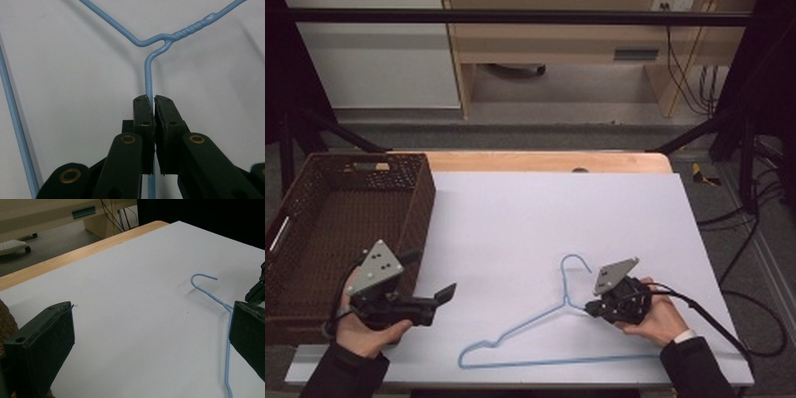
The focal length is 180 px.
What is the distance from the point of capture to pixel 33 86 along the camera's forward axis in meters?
0.131

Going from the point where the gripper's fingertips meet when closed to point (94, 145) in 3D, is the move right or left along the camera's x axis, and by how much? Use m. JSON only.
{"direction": "left", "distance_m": 0.035}

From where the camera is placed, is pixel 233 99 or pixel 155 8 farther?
pixel 155 8

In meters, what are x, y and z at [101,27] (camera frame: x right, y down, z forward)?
(-0.025, -0.058, 0.144)

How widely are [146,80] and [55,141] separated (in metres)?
0.072

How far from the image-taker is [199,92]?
128mm

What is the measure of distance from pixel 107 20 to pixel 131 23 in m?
0.019

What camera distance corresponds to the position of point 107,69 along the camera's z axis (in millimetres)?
134

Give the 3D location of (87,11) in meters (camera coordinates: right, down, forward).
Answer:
(-0.037, -0.073, 0.149)

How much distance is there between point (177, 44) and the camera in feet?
0.456

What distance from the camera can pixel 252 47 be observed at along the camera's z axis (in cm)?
13.7

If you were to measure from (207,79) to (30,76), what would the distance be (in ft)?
0.427

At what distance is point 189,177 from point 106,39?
0.115 m

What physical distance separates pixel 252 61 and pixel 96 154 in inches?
5.19

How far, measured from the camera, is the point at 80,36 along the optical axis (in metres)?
0.142

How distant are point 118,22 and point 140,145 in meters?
0.115

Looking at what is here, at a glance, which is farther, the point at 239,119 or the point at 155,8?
the point at 155,8

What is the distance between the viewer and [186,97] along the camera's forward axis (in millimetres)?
127

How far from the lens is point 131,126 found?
0.264ft

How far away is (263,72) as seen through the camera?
131 mm

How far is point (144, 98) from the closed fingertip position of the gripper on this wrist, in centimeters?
2.0

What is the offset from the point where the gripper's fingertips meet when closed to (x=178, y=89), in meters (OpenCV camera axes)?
(0.022, -0.014, 0.017)

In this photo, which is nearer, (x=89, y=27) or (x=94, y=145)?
(x=94, y=145)

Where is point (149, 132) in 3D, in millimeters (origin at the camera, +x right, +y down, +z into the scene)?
(7, 13, 72)

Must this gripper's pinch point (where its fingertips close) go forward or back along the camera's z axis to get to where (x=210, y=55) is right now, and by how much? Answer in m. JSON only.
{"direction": "forward", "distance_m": 0.023}
